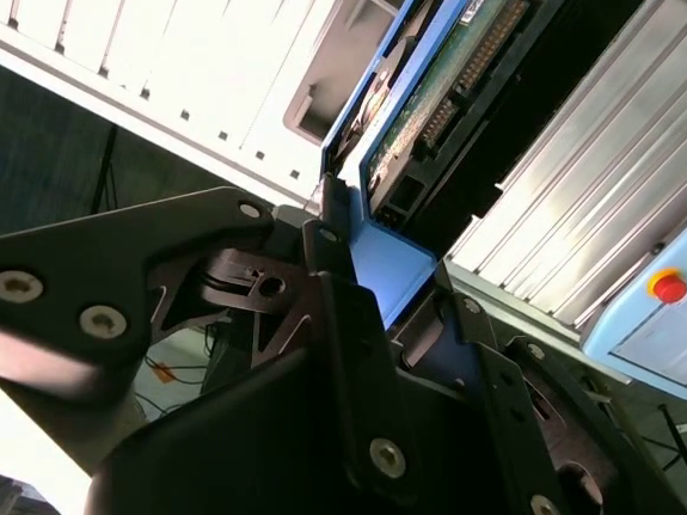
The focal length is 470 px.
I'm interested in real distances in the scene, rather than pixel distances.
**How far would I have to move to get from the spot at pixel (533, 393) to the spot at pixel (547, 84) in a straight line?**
Close to 7.4 cm.

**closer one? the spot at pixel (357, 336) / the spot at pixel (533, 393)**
The closer one is the spot at pixel (357, 336).

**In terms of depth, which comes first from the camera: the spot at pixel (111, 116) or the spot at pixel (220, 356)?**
The spot at pixel (111, 116) is closer to the camera.

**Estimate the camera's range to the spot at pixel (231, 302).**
Close to 10.7 cm.

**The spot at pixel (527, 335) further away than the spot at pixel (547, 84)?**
Yes

